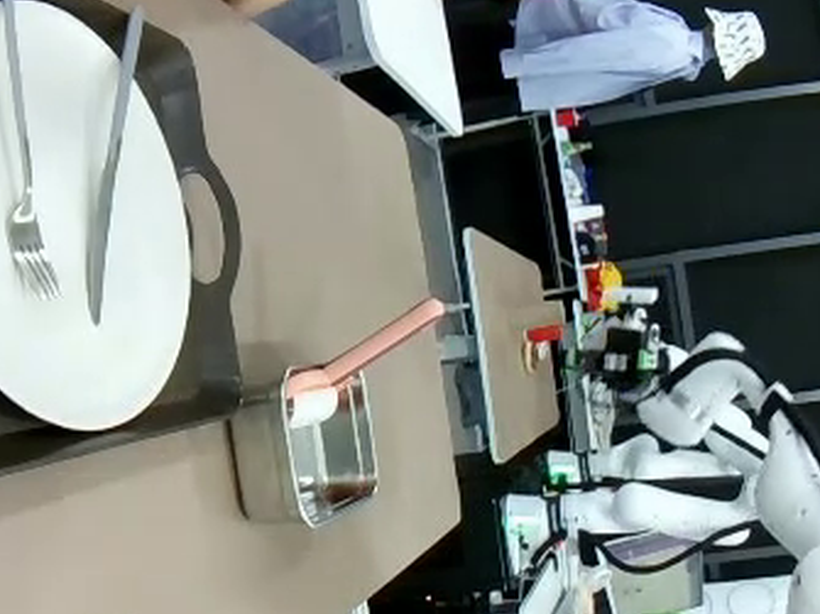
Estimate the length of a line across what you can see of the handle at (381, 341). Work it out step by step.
True size: about 10.8 cm
Endpoints: (328, 377), (441, 303)
Apparent size = sqrt((441 - 328)^2 + (377 - 303)^2) = 135 px
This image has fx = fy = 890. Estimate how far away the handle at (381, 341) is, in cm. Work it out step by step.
Depth = focal length * true size / apparent size = 890 * 10.8 / 135 = 71.2 cm
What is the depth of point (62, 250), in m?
0.496
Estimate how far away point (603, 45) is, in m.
2.438
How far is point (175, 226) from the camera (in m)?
0.598
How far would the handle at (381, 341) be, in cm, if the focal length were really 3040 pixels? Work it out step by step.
Depth = focal length * true size / apparent size = 3040 * 10.8 / 135 = 243.2 cm
